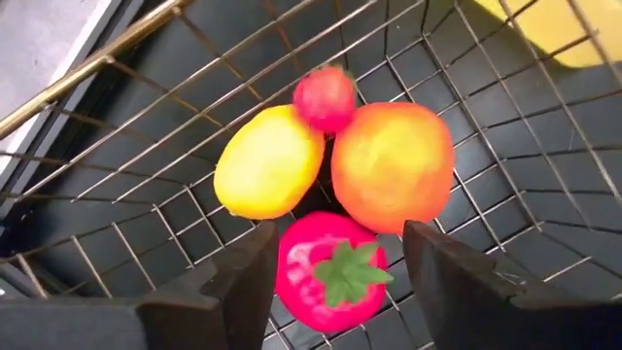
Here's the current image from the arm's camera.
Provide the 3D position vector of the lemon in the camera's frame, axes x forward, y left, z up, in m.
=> (0.174, 0.025, 0.009)
